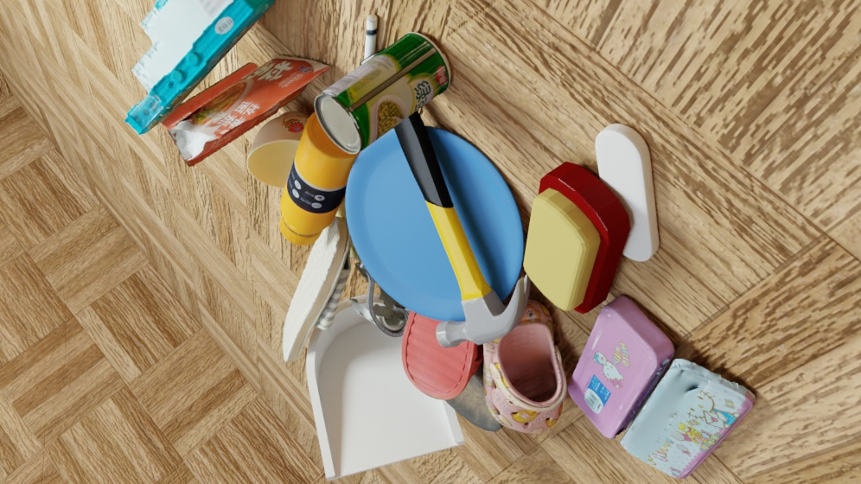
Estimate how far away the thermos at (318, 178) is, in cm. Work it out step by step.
Edge pixels: (319, 118), (282, 235)
Real size across the view ≈ 15.5 cm
Apparent size = √((319 − 282)² + (235 − 118)²) = 123 px
Focal length ≈ 790 px
Distance from the camera = focal length × real size / apparent size = 790 × 15.5 / 123 = 99.6 cm
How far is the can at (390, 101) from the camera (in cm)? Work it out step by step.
Edge pixels: (324, 132), (441, 51)
Real size across the view ≈ 13.5 cm
Apparent size = √((441 − 324)² + (132 − 51)²) = 142 px
Distance from the camera = focal length × real size / apparent size = 790 × 13.5 / 142 = 75.1 cm
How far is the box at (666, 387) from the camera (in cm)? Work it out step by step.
Edge pixels: (586, 341), (719, 444)
Real size across the view ≈ 16.6 cm
Apparent size = √((719 − 586)² + (444 − 341)²) = 168 px
Distance from the camera = focal length × real size / apparent size = 790 × 16.6 / 168 = 78.1 cm
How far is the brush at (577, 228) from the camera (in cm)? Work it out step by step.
Edge pixels: (578, 165), (579, 313)
Real size across the view ≈ 13.4 cm
Apparent size = √((579 − 578)² + (313 − 165)²) = 148 px
Distance from the camera = focal length × real size / apparent size = 790 × 13.4 / 148 = 71.5 cm
